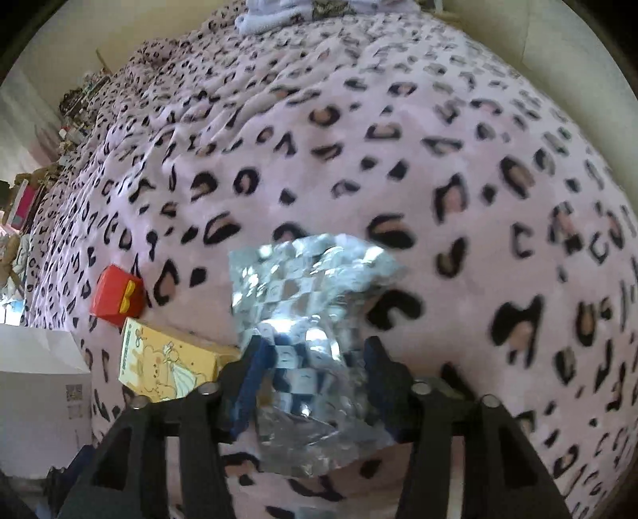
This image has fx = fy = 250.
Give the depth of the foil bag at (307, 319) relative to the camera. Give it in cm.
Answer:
10.3 cm
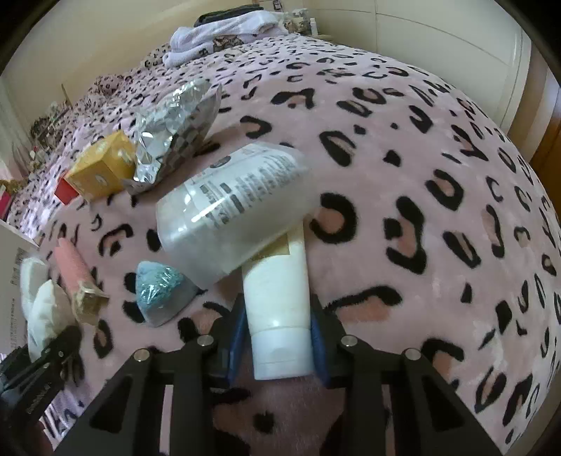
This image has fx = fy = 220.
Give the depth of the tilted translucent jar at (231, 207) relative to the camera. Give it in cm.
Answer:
8.9 cm
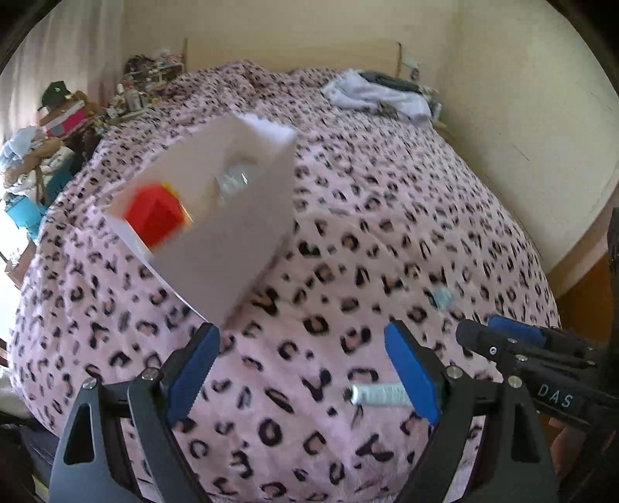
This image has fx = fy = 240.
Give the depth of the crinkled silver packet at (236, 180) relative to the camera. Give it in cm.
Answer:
30.6 cm
